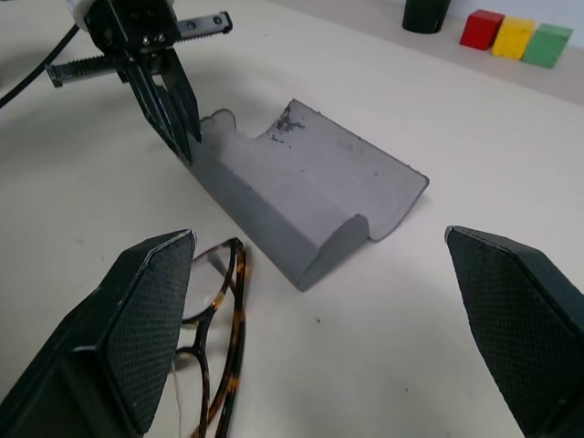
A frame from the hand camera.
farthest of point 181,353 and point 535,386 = point 181,353
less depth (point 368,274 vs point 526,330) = point 526,330
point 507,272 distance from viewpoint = 7.4 centimeters
